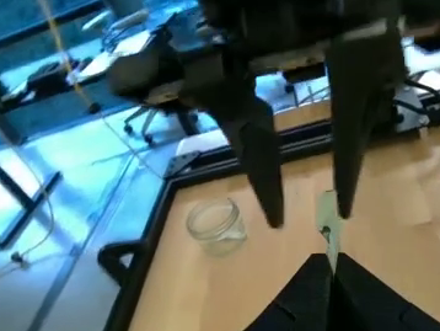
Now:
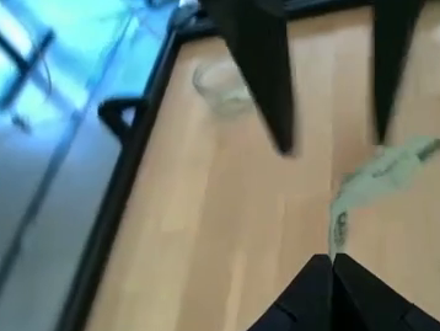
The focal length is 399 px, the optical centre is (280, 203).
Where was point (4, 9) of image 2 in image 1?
[17, 157]
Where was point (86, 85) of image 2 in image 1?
[87, 220]
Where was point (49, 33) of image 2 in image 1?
[56, 176]
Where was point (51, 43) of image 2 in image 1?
[56, 184]
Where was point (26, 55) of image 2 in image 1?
[33, 196]
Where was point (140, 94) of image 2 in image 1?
[139, 238]
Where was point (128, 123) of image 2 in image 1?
[126, 267]
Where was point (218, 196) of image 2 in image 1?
out of view
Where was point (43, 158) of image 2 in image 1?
[40, 292]
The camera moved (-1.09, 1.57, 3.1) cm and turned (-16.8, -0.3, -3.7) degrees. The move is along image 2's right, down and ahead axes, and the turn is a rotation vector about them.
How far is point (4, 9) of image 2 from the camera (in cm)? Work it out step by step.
In image 1: (17, 157)
Lens distortion: small
With the camera's turn undone = (17, 157) rotated by (16.8, 0.3, 3.7) degrees = (5, 12)
Parallax in y = 12 - 9 = 3 px, too small to triangulate
Estimated depth: about 302.8 cm
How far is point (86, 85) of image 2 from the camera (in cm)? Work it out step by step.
In image 1: (87, 220)
Lens distortion: small
With the camera's turn undone = (87, 220) rotated by (16.8, 0.3, 3.7) degrees = (86, 88)
Parallax in y = 88 - 85 = 3 px, too small to triangulate
Estimated depth: about 231.3 cm
